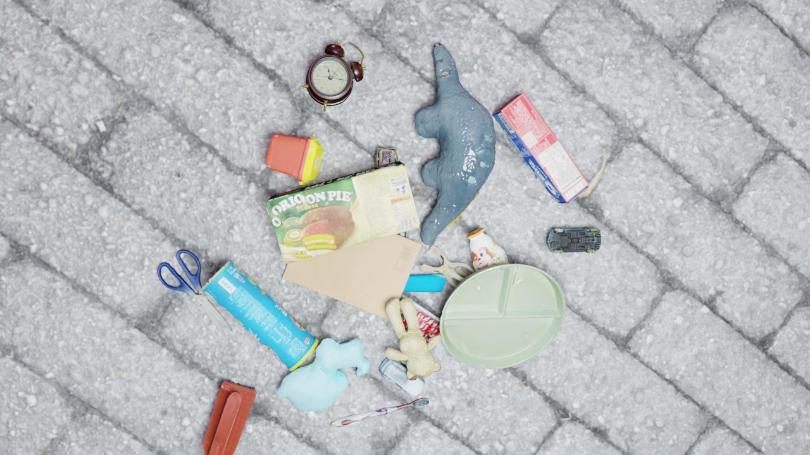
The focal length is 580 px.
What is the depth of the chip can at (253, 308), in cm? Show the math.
Opposite edges: (214, 274), (307, 358)
Real span parallel to the image plane ~ 21.7 cm
Apparent span = sqrt((307 - 214)**2 + (358 - 274)**2) = 125 px
Distance = focal length * real span / apparent span = 580 * 21.7 / 125 = 100.7 cm
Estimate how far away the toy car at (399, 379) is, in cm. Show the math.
Opposite edges: (381, 362), (422, 391)
Real span parallel to the image plane ~ 9.1 cm
Apparent span = sqrt((422 - 381)**2 + (391 - 362)**2) = 50 px
Distance = focal length * real span / apparent span = 580 * 9.1 / 50 = 105.6 cm
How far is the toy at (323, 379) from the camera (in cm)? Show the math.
Opposite edges: (294, 406), (361, 341)
Real span parallel to the image plane ~ 16.6 cm
Apparent span = sqrt((361 - 294)**2 + (406 - 341)**2) = 93 px
Distance = focal length * real span / apparent span = 580 * 16.6 / 93 = 103.5 cm
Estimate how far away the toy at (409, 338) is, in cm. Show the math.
Opposite edges: (409, 297), (409, 379)
Real span parallel to the image plane ~ 14.5 cm
Apparent span = 379 - 297 = 82 px
Distance = focal length * real span / apparent span = 580 * 14.5 / 82 = 102.6 cm
